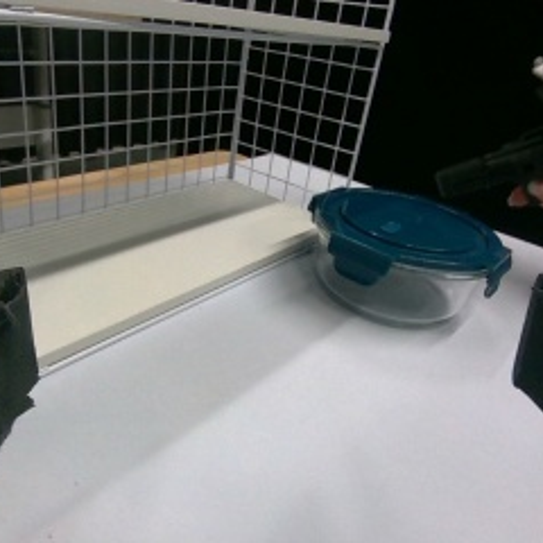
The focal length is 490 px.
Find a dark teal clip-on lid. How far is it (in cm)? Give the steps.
Location: (403, 231)
Endpoints: (326, 233), (507, 249)
Size in the image = √((507 - 326)² + (249 - 233)²) = 182 px
Real size ≈ 14.5 cm
Depth = focal length · real size / size in the image = 490 · 14.5 / 182 = 39.0 cm
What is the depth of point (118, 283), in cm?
35.9
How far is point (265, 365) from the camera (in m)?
0.321
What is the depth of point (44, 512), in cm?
21.3
